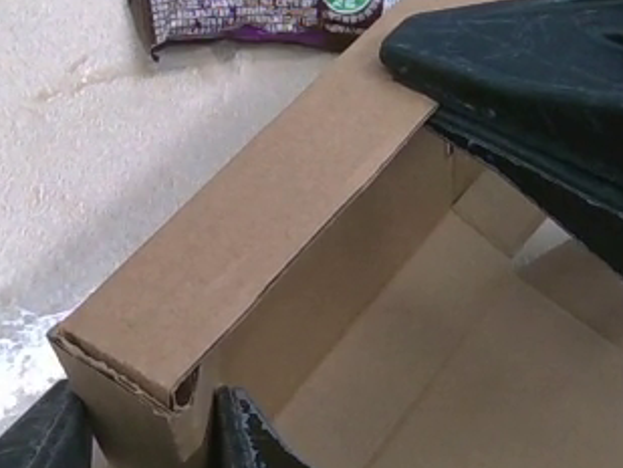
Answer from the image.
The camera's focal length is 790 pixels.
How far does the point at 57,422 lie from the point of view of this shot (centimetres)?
About 11.4 centimetres from the camera.
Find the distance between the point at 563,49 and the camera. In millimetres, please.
Approximately 146 millimetres.
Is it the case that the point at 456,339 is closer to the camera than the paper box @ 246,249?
No.
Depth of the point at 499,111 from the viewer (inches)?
It's roughly 5.7 inches from the lens.
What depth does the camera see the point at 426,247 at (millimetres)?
I'd say 234 millimetres.
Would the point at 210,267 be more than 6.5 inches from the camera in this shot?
No.
